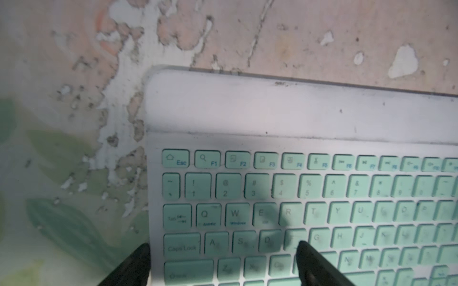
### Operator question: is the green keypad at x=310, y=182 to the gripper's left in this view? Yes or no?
No

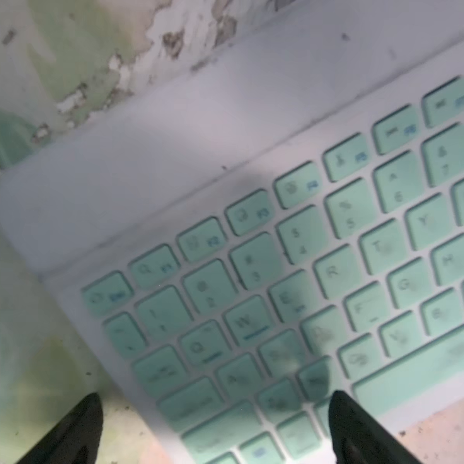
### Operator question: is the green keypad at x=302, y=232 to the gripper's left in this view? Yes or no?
No

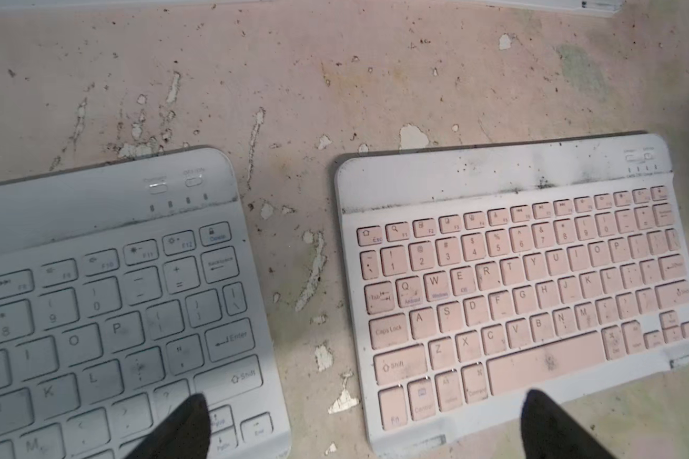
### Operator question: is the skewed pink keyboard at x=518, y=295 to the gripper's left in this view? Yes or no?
No

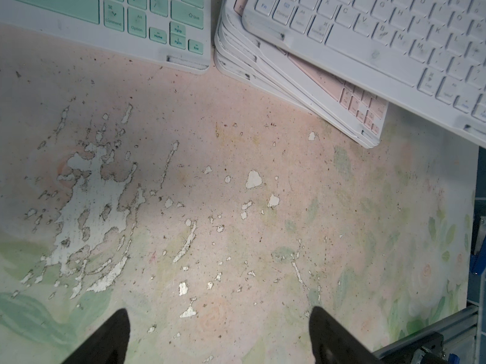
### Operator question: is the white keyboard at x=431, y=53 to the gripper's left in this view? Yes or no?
No

